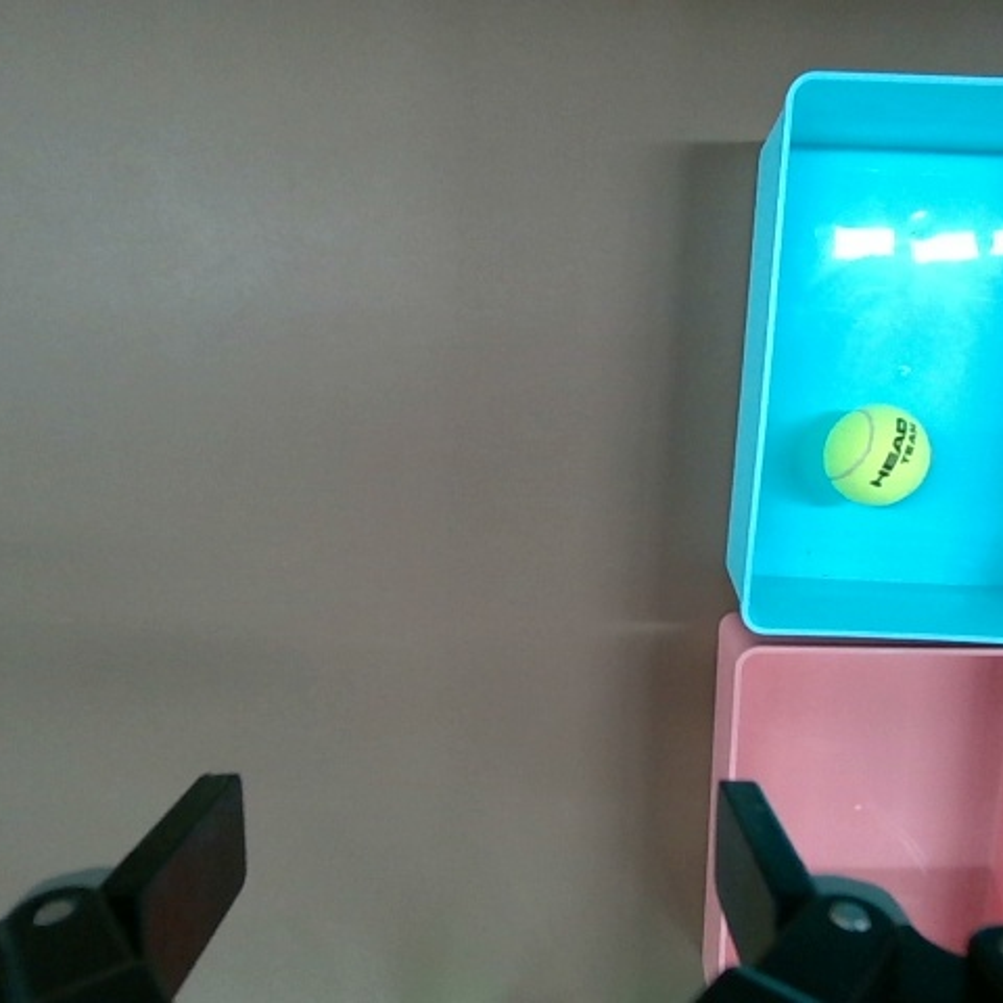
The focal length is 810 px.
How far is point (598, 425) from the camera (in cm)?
57.3
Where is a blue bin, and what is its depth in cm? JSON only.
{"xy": [978, 245], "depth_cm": 54.6}
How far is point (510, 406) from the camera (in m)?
0.57
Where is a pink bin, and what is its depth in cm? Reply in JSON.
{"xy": [937, 774], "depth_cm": 60.9}
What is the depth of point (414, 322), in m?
0.56
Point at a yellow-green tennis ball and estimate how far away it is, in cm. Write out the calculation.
Pixel: (876, 454)
Edges: (824, 455), (930, 455)
Span in the image = 930 - 824 = 106 px
Actual span ~ 6.5 cm
Distance = focal length * actual span / span in the image = 810 * 6.5 / 106 = 49.7 cm
